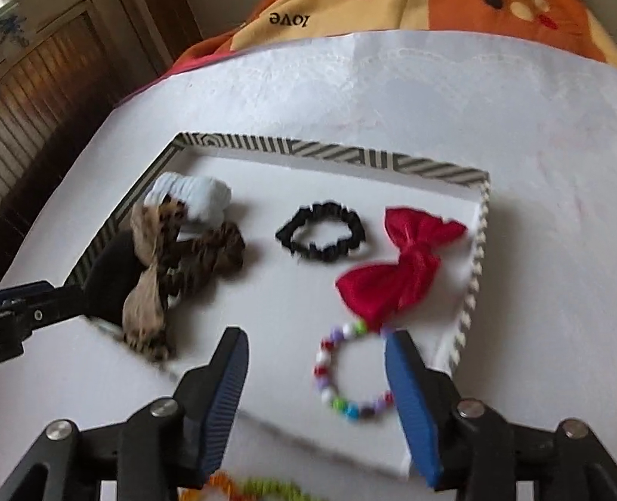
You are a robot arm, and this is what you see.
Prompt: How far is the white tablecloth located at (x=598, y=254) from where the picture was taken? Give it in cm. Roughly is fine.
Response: Approximately 23 centimeters.

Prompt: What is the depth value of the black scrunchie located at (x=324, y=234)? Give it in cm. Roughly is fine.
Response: Approximately 30 centimeters.

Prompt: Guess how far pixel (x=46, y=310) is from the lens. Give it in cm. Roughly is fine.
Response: Approximately 15 centimeters.

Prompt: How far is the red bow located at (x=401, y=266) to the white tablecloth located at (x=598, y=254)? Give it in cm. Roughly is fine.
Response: Approximately 17 centimeters.

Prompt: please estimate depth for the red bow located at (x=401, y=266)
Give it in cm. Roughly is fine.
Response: Approximately 24 centimeters.

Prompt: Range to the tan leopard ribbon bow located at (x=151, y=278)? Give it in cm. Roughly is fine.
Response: Approximately 27 centimeters.

